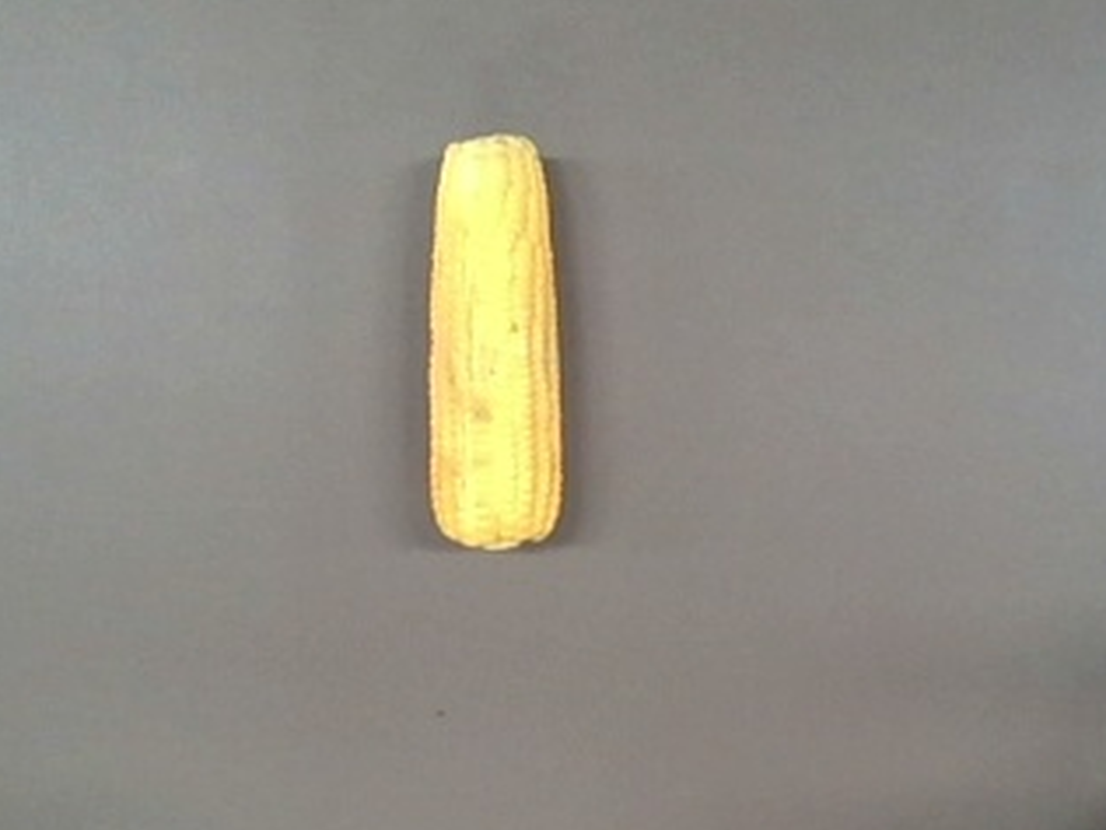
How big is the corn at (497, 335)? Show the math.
Real size ≈ 15.3 cm
Opposite edges: (497, 138), (497, 548)
Size in pixels = 548 − 138 = 410 px
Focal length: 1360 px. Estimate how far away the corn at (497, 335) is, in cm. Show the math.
Depth = focal length × real size ÷ size in pixels = 1360 × 15.3 ÷ 410 = 50.8 cm
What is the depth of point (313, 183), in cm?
54.0
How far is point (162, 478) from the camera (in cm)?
55.8
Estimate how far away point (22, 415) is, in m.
0.55
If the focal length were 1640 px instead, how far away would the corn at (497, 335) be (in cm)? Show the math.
Depth = focal length × real size ÷ size in pixels = 1640 × 15.3 ÷ 410 = 61.2 cm
